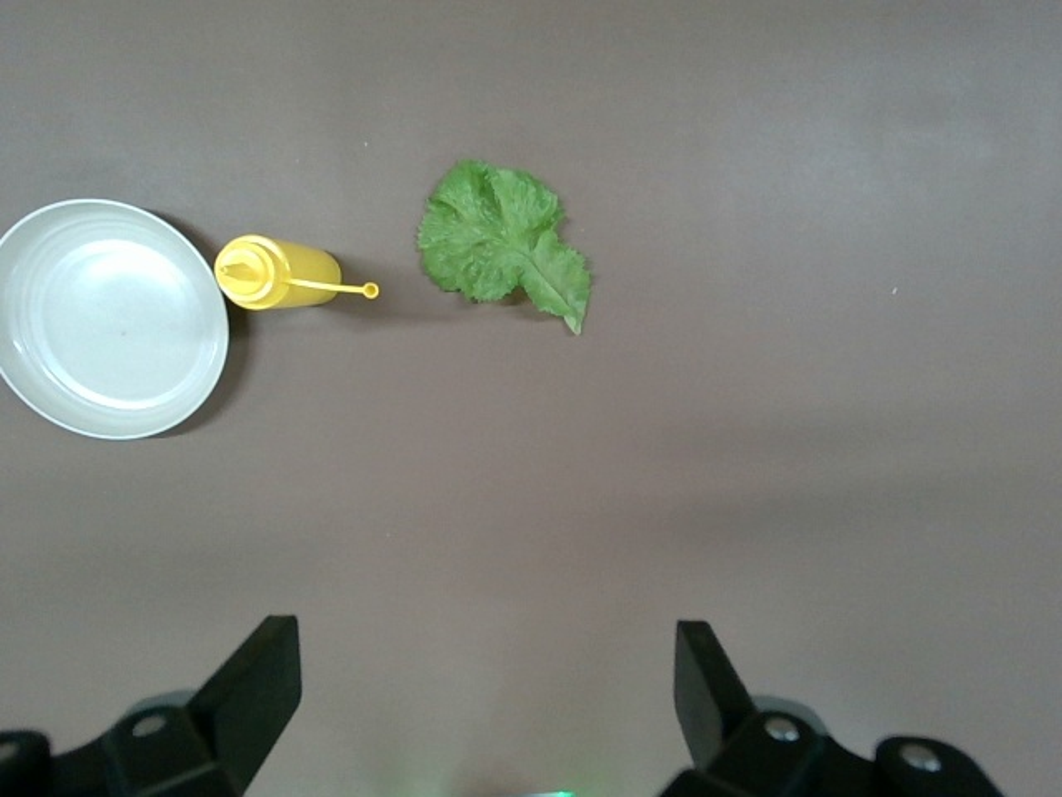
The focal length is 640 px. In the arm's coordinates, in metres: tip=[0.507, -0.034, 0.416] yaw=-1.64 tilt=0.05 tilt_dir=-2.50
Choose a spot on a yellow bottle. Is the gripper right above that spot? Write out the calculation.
Yellow bottle: at (263, 273)
Where the gripper would land: (503, 397)
Gap right in the image ≈ -0.149 m
Gap up in the image ≈ 0.105 m
Image right, in the arm's axes = (cos(yaw), sin(yaw)) = (cos(-1.64), sin(-1.64)) = (-0.069, -0.998)
Image up, in the arm's axes = (-sin(yaw), cos(yaw)) = (0.998, -0.069)
Move = gap right · image right + gap up · image up = -0.149 · (-0.069, -0.998) + 0.105 · (0.998, -0.069) = (0.115, 0.141) m
Target = tip + move = (0.507, -0.034) + (0.115, 0.141) = (0.622, 0.107) m
Length of the move = √(0.115² + 0.141²) = 0.182 m
Lined up (within 0.02 m)? 0.182 ≥ 0.02, so no
